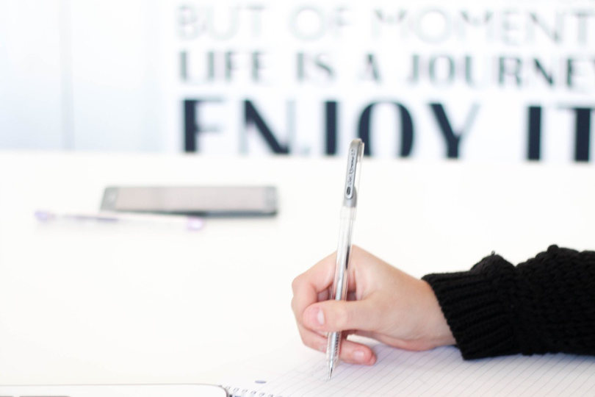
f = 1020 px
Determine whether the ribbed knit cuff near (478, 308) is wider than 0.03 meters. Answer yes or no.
Yes.
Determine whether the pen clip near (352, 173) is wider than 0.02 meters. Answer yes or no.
No.
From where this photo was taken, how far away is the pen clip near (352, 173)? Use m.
Approx. 0.576 meters.
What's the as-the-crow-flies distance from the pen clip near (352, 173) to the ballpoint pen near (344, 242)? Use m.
Approx. 0.042 meters.
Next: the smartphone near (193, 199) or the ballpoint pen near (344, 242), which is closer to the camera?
The ballpoint pen.
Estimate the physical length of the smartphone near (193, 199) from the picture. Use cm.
Approx. 16.3 centimeters.
